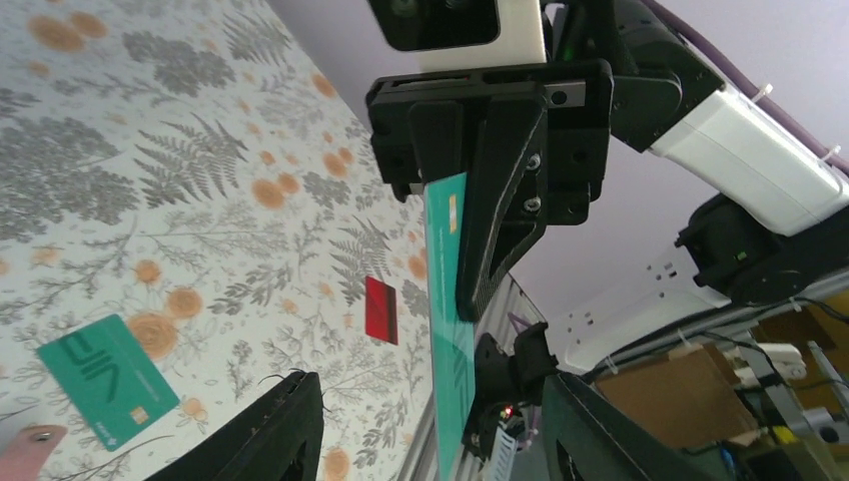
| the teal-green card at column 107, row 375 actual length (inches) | 3.3 |
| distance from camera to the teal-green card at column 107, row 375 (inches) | 12.1 |
